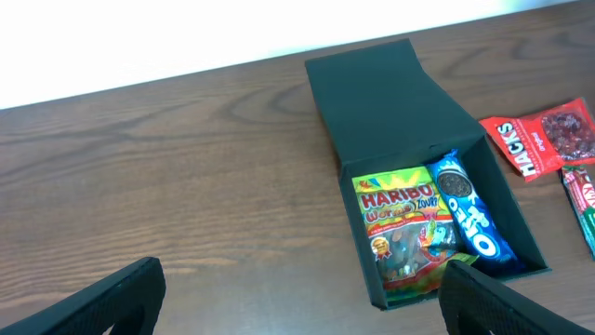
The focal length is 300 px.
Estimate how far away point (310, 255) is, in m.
0.439
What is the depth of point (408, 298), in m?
0.378
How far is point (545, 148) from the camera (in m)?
0.443
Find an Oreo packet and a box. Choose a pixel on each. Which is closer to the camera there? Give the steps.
Oreo packet: at (486, 245), depth ≈ 39.0 cm
Box: at (397, 124), depth ≈ 43.8 cm
Compare the depths: 39.0 < 43.8
Closer: Oreo packet
